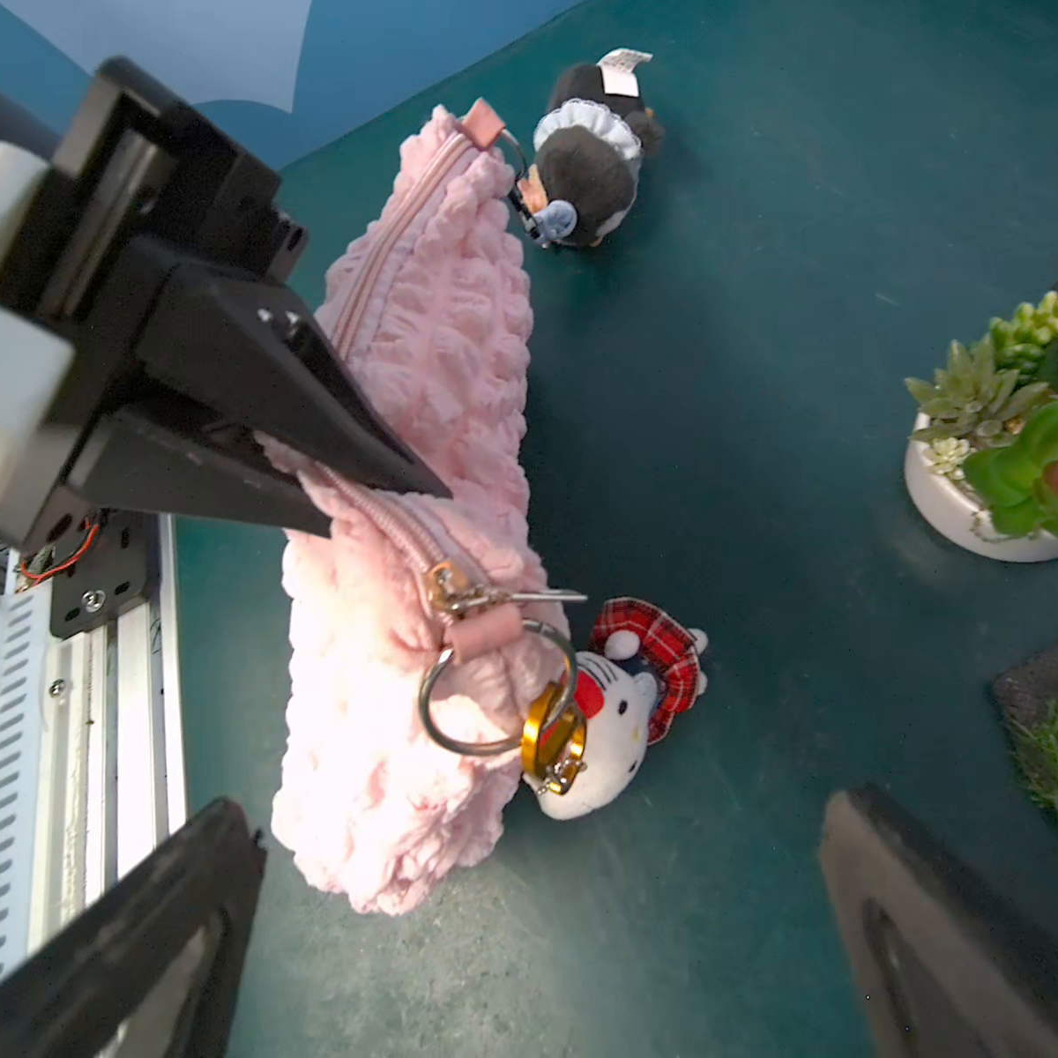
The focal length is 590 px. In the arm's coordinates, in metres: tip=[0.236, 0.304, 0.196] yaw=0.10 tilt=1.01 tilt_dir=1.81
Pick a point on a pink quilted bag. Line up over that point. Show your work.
Pink quilted bag: at (430, 383)
Spot straight below the gripper: (623, 866)
Offset right in the picture ≈ -0.046 m
Offset up in the picture ≈ 0.136 m
Picture right, in the arm's axes = (cos(yaw), sin(yaw)) = (cos(0.10), sin(0.10)) = (0.995, 0.100)
Picture up, in the arm's axes = (-sin(yaw), cos(yaw)) = (-0.100, 0.995)
Move = offset right · picture right + offset up · picture up = -0.046 · (0.995, 0.100) + 0.136 · (-0.100, 0.995) = (-0.059, 0.131) m
Goal = tip + move = (0.236, 0.304) + (-0.059, 0.131) = (0.177, 0.435) m
Length of the move = √((-0.059)² + 0.131²) = 0.144 m
Lined up before the move (within 0.02 m)? 0.144 ≥ 0.02, so no
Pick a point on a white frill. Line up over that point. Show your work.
White frill: at (589, 122)
Spot straight below the gripper: (623, 866)
Offset right in the picture ≈ 0.015 m, after correcting for the viewing angle (in raw pixels, the point is left of the landing spot)
Offset up in the picture ≈ 0.385 m
Picture right, in the arm's axes = (cos(yaw), sin(yaw)) = (cos(0.10), sin(0.10)) = (0.995, 0.100)
Picture up, in the arm's axes = (-sin(yaw), cos(yaw)) = (-0.100, 0.995)
Move = offset right · picture right + offset up · picture up = 0.015 · (0.995, 0.100) + 0.385 · (-0.100, 0.995) = (-0.024, 0.385) m
Goal = tip + move = (0.236, 0.304) + (-0.024, 0.385) = (0.212, 0.689) m
Length of the move = √((-0.024)² + 0.385²) = 0.386 m
Lined up before the move (within 0.02 m)? 0.386 ≥ 0.02, so no
